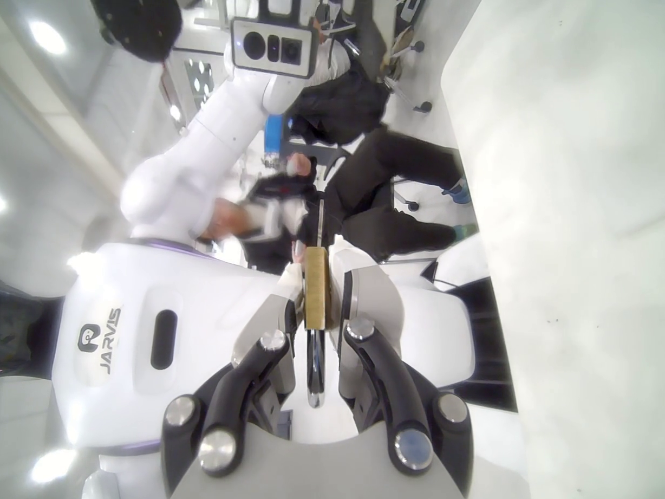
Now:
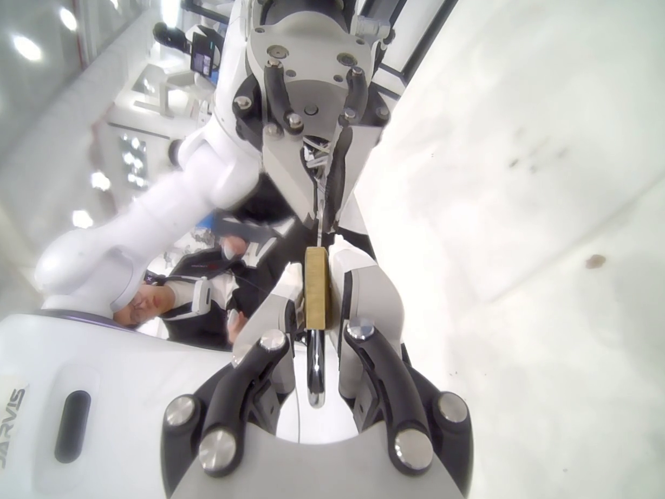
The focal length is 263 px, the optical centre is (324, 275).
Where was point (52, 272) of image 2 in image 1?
[134, 203]
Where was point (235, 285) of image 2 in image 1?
[305, 211]
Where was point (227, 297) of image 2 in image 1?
[296, 223]
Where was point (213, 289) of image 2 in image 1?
[284, 214]
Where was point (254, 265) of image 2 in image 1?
[322, 190]
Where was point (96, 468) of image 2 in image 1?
[185, 374]
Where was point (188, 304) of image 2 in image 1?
[261, 227]
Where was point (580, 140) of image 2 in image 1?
out of view
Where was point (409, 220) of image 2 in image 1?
[517, 119]
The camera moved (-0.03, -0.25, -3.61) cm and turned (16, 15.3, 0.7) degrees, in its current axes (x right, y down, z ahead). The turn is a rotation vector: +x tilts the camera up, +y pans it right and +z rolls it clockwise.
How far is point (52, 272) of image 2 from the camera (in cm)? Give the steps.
Same point in image 1: (134, 203)
Lens distortion: too large to triangulate
Depth ~ 35.8 cm
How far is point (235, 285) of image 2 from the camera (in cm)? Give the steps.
Same point in image 1: (305, 211)
Lens distortion: small
With the camera's turn undone = (305, 211) rotated by (-16, -15.3, -0.7) degrees = (232, 285)
Shift in x = 232 - 235 = -3 px, too small to triangulate
Depth ~ 123.7 cm
